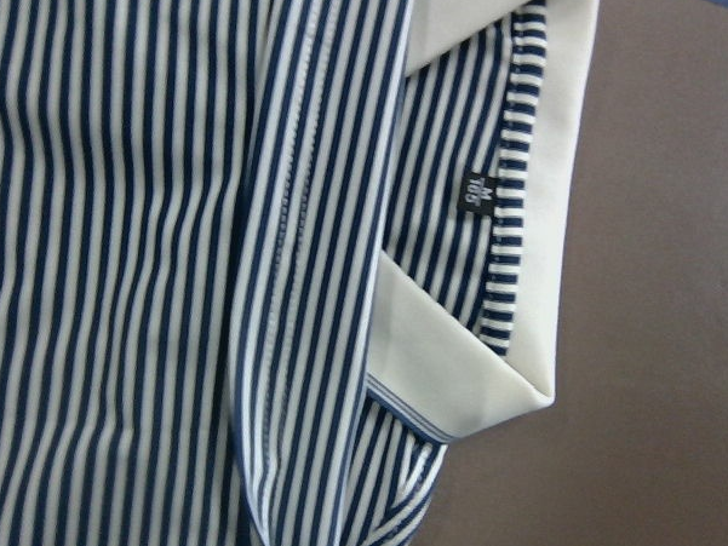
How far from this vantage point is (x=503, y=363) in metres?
0.194

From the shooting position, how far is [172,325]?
18.1cm

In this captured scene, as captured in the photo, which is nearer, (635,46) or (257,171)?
(257,171)

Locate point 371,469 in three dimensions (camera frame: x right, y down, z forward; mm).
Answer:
(3, 69, 197)

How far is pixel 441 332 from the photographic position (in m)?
0.194

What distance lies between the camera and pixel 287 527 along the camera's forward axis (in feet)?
0.615

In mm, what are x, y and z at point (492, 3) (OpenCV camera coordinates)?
(43, -91, 189)

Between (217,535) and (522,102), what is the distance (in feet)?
0.591

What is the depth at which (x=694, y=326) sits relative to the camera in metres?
0.223

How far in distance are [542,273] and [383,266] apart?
57 millimetres

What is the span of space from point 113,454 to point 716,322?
23.1 cm

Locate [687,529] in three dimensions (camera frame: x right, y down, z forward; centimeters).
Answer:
(13.3, 10.6, 22.8)

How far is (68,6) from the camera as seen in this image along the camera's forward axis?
0.562 feet

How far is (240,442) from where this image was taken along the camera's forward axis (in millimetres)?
179

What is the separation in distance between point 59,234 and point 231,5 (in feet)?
0.298

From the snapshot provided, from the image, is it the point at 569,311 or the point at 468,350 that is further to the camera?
the point at 569,311

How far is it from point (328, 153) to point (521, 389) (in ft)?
0.341

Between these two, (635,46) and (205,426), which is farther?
(635,46)

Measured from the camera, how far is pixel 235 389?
0.178m

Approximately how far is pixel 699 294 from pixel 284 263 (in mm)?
167

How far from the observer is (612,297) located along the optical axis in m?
0.216
